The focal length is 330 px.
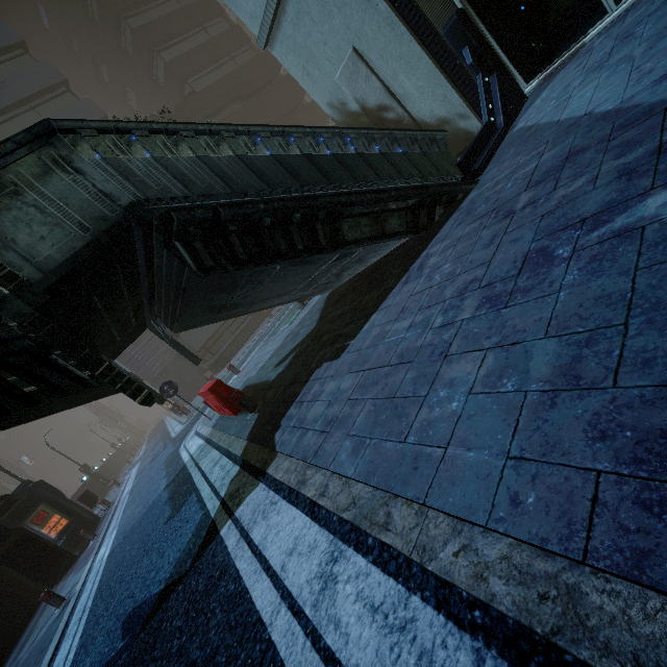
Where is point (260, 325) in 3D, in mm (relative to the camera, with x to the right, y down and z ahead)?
(-5232, -557, 23750)

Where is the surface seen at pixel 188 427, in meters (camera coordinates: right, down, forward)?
(-6.43, 4.17, 14.75)

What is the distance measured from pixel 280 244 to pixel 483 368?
3.20 meters

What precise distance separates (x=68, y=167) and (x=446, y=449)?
4.38m

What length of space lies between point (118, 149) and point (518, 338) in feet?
14.4

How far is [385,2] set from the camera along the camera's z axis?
25.0ft

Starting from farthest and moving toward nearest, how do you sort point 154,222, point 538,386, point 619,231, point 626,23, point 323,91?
point 323,91 > point 626,23 > point 154,222 > point 619,231 > point 538,386

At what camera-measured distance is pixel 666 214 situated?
2.02 m

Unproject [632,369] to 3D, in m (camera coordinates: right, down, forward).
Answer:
(1.38, 0.17, 1.54)

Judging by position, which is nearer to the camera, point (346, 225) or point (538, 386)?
point (538, 386)

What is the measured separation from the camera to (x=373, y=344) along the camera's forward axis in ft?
14.0

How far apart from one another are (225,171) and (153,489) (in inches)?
399

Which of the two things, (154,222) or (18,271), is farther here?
(154,222)

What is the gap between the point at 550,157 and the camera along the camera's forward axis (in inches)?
157

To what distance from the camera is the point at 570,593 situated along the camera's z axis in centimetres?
119

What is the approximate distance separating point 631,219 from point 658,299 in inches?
34.4

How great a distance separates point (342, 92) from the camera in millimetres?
9648

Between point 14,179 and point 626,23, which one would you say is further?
point 626,23

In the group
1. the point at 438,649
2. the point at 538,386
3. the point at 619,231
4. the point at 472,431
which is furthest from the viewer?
the point at 619,231

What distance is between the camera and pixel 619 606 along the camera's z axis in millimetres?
1082

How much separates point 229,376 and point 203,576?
42.5ft

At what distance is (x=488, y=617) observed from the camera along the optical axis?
1.38 metres

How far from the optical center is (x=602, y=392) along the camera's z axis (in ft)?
5.16
